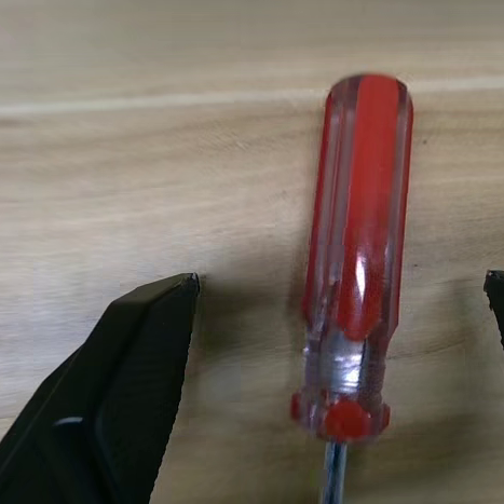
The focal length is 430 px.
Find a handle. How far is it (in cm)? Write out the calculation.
Location: (355, 246)
Endpoints: (305, 285), (400, 293)
Size in pixels = √((400 − 305)² + (293 − 285)²) = 95 px
Actual size ≈ 2.2 cm
Depth = focal length × actual size ÷ size in pixels = 430 × 2.2 ÷ 95 = 10.0 cm
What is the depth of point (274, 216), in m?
0.111
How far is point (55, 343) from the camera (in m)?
0.102
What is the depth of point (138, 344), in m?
0.068
